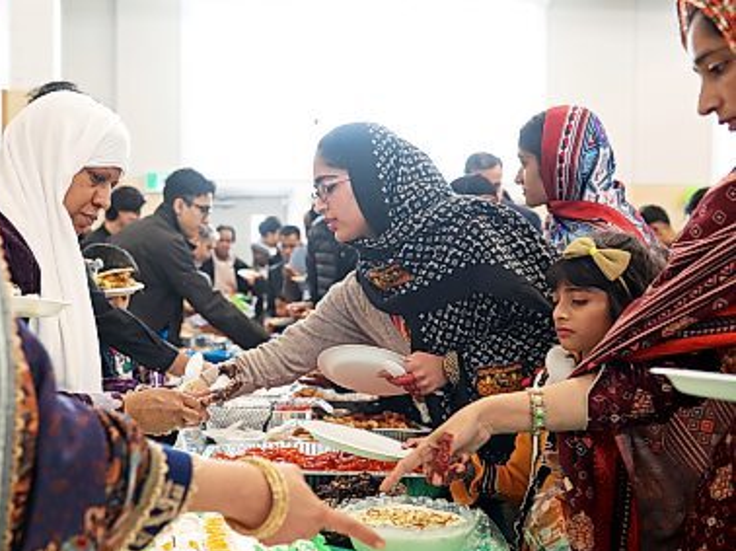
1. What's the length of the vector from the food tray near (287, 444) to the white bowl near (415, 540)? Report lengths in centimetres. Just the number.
91.0
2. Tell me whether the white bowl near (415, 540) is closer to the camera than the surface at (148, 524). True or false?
false
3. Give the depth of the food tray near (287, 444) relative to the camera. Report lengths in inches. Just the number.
155.4
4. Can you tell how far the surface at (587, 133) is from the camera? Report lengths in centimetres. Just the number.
468.3
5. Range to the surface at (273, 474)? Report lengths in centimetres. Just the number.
237.9
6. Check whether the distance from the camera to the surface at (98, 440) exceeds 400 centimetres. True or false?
false
